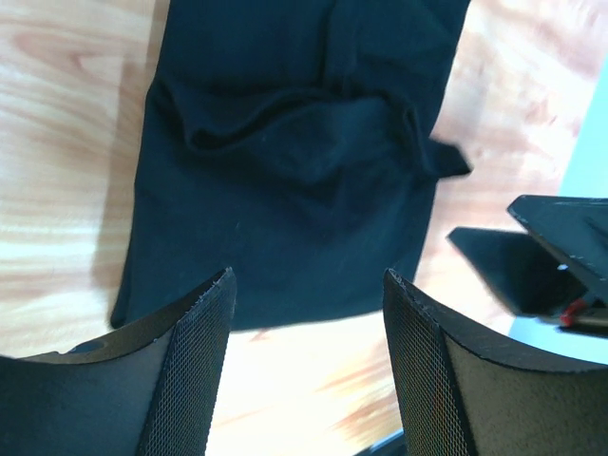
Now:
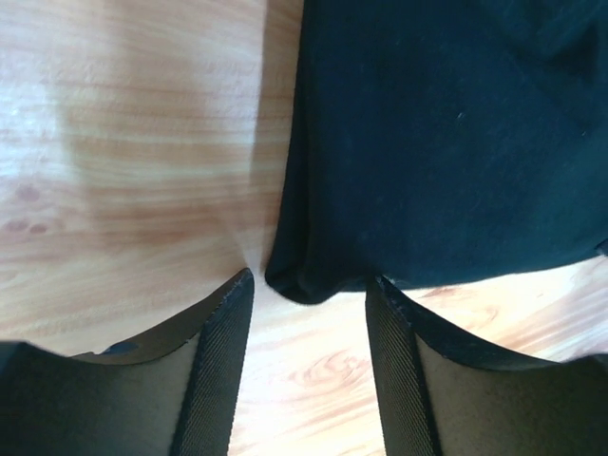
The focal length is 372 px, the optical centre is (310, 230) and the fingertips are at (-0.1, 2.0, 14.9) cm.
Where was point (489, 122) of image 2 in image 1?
[261, 226]
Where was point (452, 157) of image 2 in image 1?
[236, 247]
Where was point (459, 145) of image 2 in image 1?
[240, 240]
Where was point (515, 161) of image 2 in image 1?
[281, 251]
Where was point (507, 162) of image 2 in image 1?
[275, 251]
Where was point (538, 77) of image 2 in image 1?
[296, 199]
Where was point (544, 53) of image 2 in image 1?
[306, 183]
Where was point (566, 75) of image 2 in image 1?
[315, 200]
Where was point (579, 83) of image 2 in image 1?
[324, 205]
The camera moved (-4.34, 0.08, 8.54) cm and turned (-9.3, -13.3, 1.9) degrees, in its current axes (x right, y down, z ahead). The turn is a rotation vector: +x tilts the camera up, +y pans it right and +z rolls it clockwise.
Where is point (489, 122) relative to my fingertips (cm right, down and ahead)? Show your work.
Same point in image 1: (261, 226)
Lens distortion: small
With the camera's turn undone = (261, 226) rotated by (9.3, 13.3, -1.9) degrees = (347, 165)
Shift in x = 347 - 489 = -142 px
Pixels from centre = 347 - 310 = 37 px
Depth = (focal length * move right - pixels from centre * move ahead) / shift = (372 * (-4.34) - 37 * 8.54) / (-142) = (-1614.48 - 315.98) / (-142) = -1930.46 / (-142) = 13.6 cm
Right of the camera = (x - centre x) * depth / focal length = (489 - 310) * 13.6 / 372 = 6.5 cm
Down from the camera = (y - centre y) * depth / focal length = (122 - 230) * 13.6 / 372 = -3.9 cm
Offset = (right, down, depth) - fingertips = (6.5, -3.9, 13.6) - (-0.1, 2.0, 14.9) = (6.6, -5.9, -1.3) cm
Between the fingers? no
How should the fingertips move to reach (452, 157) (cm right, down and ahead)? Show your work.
Same point in image 1: (236, 247)
Lens distortion: small
With the camera's turn undone = (236, 247) rotated by (9.3, 13.3, -1.9) degrees = (323, 187)
Shift in x = 323 - 452 = -129 px
Pixels from centre = 323 - 310 = 13 px
Depth = (focal length * move right - pixels from centre * move ahead) / shift = (372 * (-4.34) - 13 * 8.54) / (-129) = (-1614.48 - 111.02) / (-129) = -1725.5 / (-129) = 13.4 cm
Right of the camera = (x - centre x) * depth / focal length = (452 - 310) * 13.4 / 372 = 5.1 cm
Down from the camera = (y - centre y) * depth / focal length = (157 - 230) * 13.4 / 372 = -2.6 cm
Offset = (right, down, depth) - fingertips = (5.1, -2.6, 13.4) - (-0.1, 2.0, 14.9) = (5.2, -4.6, -1.5) cm
Between the fingers? no
